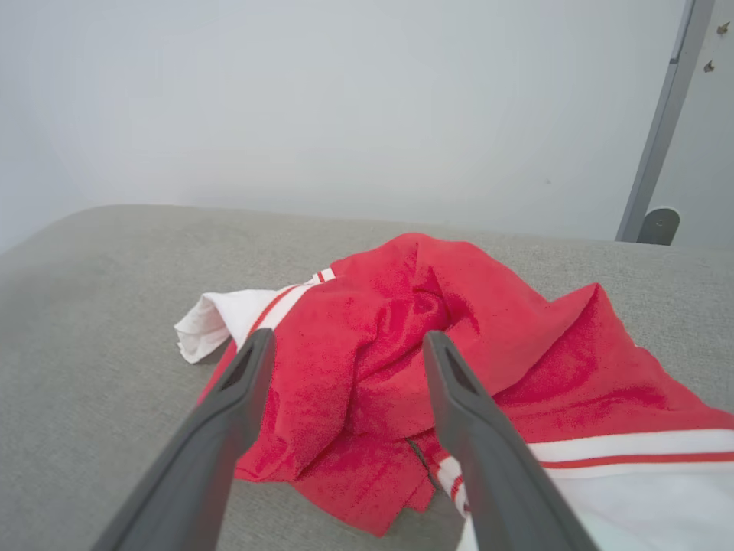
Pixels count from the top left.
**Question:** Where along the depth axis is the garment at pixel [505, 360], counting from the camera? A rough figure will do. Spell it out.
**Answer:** seventeen centimetres

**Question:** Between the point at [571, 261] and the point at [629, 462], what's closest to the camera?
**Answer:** the point at [629, 462]

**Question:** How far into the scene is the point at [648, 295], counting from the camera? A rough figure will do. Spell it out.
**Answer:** twenty-eight centimetres

